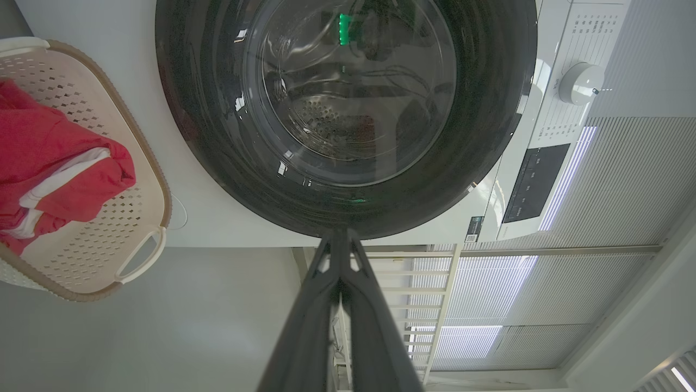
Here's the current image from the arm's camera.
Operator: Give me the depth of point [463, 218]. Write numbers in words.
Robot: Fifty-one centimetres
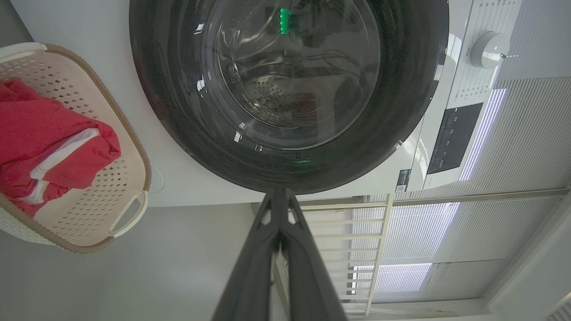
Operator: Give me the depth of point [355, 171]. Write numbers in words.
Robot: Forty-four centimetres
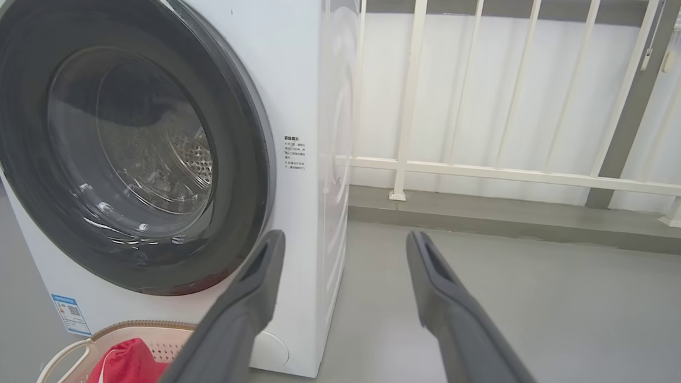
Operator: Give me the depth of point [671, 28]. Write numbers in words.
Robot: One hundred sixteen centimetres
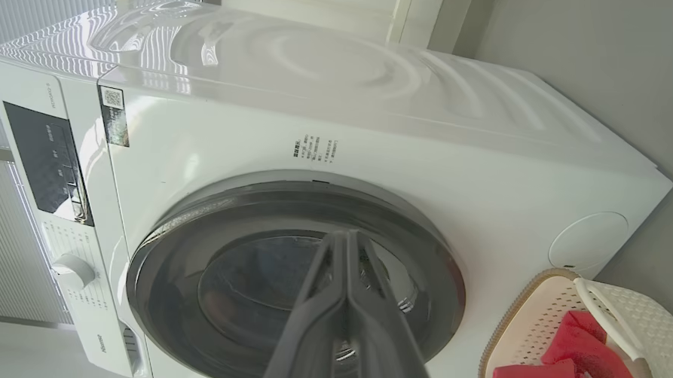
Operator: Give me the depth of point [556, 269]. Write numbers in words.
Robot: Forty-eight centimetres
